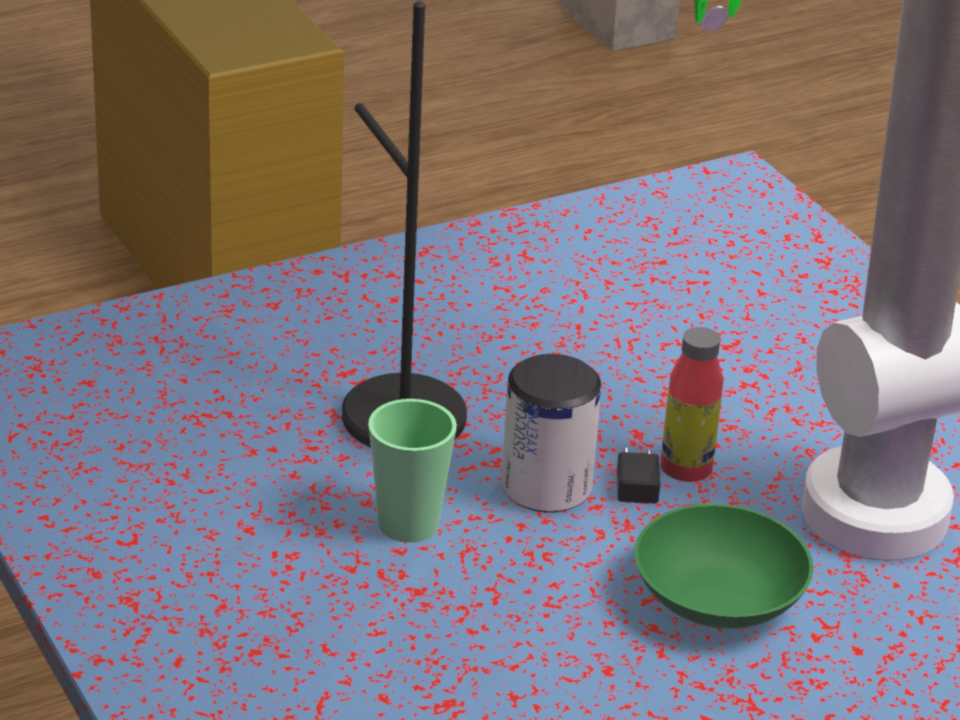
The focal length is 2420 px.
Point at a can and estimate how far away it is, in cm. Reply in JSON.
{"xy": [550, 432], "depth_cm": 190.1}
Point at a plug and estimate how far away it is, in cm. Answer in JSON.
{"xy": [638, 477], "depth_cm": 195.8}
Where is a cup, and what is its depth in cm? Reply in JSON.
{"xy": [410, 466], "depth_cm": 185.8}
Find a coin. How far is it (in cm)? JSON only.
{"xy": [714, 18], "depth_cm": 204.5}
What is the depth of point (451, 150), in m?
3.807
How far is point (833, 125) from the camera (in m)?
3.936
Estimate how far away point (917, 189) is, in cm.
176.6
